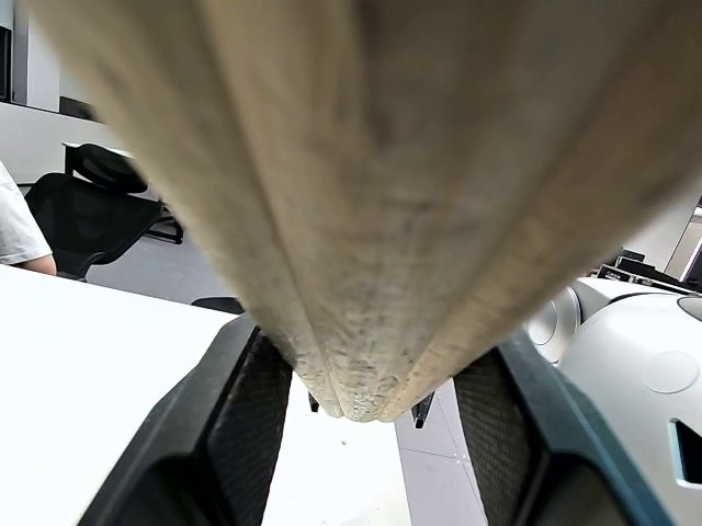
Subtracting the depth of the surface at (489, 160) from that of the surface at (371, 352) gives 3.1 centimeters.
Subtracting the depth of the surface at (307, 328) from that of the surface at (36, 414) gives 30.4 centimeters.
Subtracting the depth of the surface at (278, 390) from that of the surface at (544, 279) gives -3.4 centimeters.
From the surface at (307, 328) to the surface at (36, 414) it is 48.3 centimeters.
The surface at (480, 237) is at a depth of 3.9 centimeters.
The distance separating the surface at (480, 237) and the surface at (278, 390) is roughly 5.9 centimeters.
